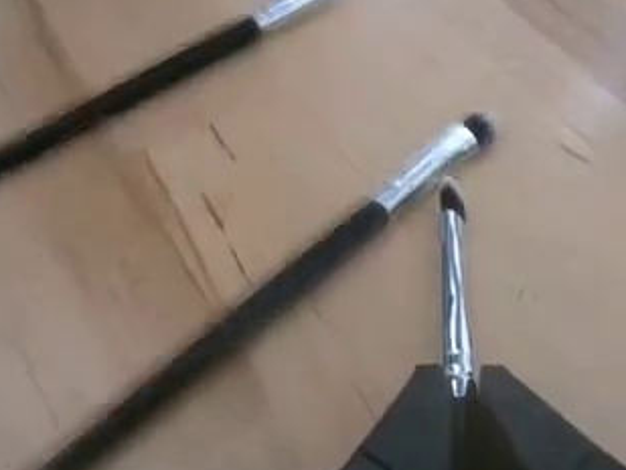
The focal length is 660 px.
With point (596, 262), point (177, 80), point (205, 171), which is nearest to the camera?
point (596, 262)

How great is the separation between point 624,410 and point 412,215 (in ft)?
0.189

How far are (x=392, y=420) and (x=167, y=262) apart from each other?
6.9 cm

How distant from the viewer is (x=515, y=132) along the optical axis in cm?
15.3

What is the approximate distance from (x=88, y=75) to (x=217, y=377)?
0.310 feet

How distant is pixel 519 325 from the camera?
12.0cm

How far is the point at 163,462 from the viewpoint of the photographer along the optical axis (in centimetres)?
10.9

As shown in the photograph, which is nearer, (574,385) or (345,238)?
(574,385)

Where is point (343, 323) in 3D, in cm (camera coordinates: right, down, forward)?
(0.6, 1.7, 12.3)

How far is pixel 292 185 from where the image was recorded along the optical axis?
5.78 inches

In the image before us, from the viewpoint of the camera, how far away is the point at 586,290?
12.4 cm

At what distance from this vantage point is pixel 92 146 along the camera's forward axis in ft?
0.519

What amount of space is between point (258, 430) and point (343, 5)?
0.416 ft

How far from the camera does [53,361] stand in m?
0.123

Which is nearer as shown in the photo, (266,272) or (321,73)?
(266,272)

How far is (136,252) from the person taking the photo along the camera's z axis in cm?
13.8

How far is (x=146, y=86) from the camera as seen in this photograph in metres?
0.170

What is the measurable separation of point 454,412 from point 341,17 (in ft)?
0.432

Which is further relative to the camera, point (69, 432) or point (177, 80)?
point (177, 80)

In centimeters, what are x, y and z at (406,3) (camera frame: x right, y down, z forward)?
(2.7, -6.5, 18.9)

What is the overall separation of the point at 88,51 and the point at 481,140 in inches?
4.11

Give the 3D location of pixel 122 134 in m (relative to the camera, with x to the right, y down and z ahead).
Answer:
(-0.043, -0.023, 0.161)

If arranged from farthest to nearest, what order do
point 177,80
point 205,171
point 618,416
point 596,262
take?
point 177,80
point 205,171
point 596,262
point 618,416
